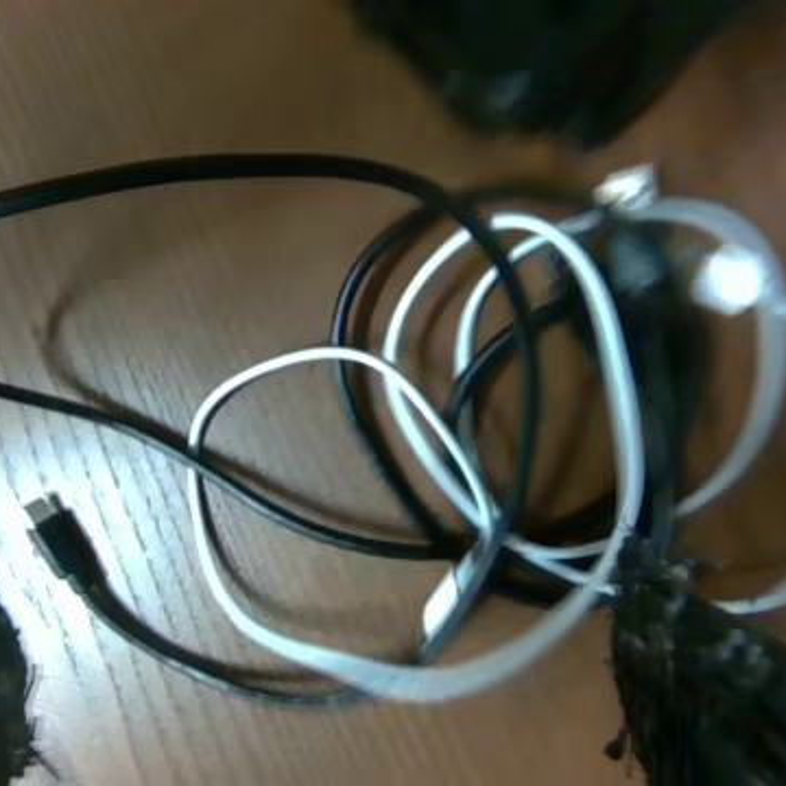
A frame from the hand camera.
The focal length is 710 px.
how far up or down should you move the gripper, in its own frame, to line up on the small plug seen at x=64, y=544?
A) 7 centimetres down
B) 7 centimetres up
A) 7 centimetres down

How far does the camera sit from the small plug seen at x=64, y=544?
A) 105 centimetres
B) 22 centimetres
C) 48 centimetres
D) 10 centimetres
B) 22 centimetres

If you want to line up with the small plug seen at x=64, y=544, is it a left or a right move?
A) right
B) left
B) left

